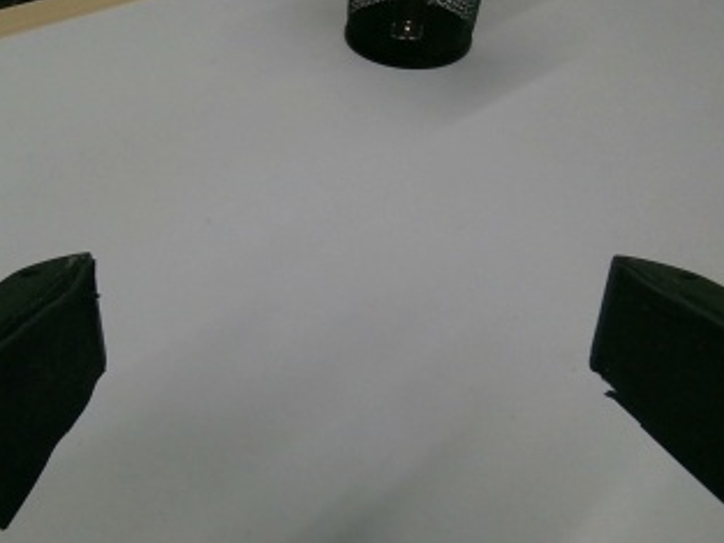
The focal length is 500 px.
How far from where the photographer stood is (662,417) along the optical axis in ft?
0.272

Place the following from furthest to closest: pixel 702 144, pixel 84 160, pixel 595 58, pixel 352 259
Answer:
1. pixel 595 58
2. pixel 702 144
3. pixel 84 160
4. pixel 352 259

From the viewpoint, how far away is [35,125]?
0.246m

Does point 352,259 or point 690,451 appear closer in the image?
point 690,451

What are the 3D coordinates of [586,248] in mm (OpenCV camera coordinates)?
(96, -10, 227)

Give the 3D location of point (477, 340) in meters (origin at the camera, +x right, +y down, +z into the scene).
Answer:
(0.042, 0.026, 0.191)

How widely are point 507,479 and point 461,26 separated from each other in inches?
10.11

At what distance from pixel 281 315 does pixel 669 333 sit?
0.133m

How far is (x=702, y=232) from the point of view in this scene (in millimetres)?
241

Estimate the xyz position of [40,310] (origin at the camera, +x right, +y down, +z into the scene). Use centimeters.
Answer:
(-4.8, 0.6, 7.0)

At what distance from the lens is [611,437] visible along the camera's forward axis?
0.173 metres

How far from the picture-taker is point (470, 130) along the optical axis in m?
0.275

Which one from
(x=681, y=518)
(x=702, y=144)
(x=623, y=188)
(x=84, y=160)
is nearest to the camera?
(x=681, y=518)

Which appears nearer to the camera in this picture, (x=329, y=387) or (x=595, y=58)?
(x=329, y=387)

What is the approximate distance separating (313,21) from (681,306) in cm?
32.7

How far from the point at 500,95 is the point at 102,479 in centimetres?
27.6

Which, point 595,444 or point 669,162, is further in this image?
point 669,162

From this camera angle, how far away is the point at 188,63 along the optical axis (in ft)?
0.970

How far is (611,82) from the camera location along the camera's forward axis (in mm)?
320

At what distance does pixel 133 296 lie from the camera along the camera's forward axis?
0.186 metres

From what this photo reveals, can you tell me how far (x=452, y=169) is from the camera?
0.829ft

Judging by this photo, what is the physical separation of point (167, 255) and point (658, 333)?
0.174 metres

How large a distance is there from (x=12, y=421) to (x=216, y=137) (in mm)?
212
